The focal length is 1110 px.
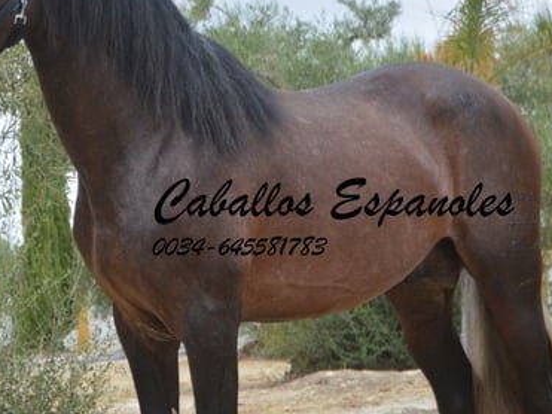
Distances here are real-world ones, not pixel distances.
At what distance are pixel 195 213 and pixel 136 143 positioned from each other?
0.31 m

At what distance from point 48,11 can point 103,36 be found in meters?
0.19

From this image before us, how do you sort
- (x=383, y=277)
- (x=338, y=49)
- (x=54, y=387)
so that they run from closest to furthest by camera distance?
(x=383, y=277)
(x=54, y=387)
(x=338, y=49)

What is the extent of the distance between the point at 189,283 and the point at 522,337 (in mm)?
1591

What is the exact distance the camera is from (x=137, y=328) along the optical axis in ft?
12.4

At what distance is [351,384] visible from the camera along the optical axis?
413 inches

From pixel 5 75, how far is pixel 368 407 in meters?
4.48

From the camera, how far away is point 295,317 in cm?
412

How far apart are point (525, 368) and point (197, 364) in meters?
1.57

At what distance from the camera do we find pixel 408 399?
957 centimetres

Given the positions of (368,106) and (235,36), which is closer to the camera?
(368,106)

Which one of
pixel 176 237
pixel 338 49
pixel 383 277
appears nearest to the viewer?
pixel 176 237

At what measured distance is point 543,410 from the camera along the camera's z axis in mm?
4441

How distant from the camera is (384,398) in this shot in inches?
386

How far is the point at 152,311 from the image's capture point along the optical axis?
3.64 m

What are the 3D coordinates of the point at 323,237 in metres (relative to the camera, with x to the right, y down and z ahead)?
(0.17, 0.11, 3.92)

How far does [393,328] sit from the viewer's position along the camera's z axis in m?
11.4

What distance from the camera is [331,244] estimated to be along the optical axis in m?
3.95

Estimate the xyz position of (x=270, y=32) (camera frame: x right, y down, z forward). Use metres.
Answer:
(-0.07, -2.18, 13.80)

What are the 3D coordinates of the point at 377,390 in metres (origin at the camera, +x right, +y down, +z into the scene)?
(0.93, 1.69, 10.16)

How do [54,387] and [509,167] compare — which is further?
[54,387]

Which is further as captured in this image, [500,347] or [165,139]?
[500,347]

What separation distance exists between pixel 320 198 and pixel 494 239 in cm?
91
